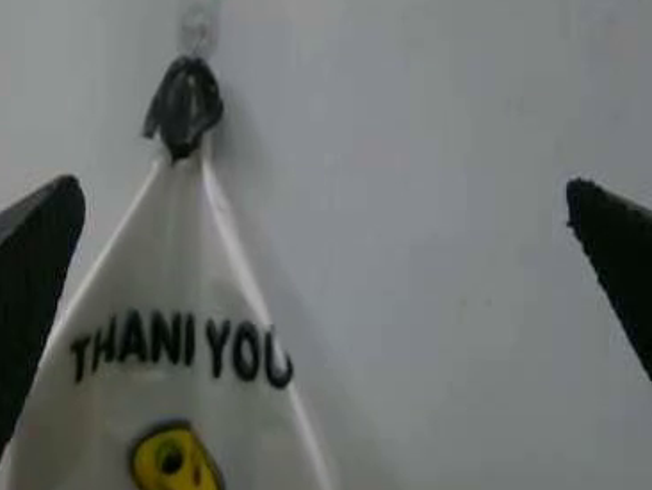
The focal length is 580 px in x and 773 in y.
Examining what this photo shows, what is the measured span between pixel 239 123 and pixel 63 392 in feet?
0.71

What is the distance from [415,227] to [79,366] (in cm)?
28.1

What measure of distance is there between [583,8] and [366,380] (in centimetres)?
26.1

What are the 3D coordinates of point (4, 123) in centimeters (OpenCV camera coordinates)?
(-31.7, -8.9, 53.6)

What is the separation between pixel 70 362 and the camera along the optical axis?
0.45m

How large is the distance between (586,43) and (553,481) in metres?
0.24

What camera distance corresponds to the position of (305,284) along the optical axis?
1.570 ft

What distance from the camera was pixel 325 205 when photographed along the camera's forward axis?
18.63 inches

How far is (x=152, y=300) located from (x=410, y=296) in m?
0.22

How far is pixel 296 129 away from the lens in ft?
1.56

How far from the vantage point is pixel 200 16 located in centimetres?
48.9

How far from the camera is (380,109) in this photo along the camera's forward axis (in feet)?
1.51

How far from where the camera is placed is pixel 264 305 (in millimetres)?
447

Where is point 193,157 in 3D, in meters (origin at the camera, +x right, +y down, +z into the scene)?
(-0.111, -0.055, 0.476)

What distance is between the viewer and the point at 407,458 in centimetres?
46.7

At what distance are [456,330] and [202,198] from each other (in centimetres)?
21.5

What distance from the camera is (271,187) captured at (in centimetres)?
48.2

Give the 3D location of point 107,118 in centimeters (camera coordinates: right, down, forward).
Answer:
(-20.1, -8.7, 51.2)
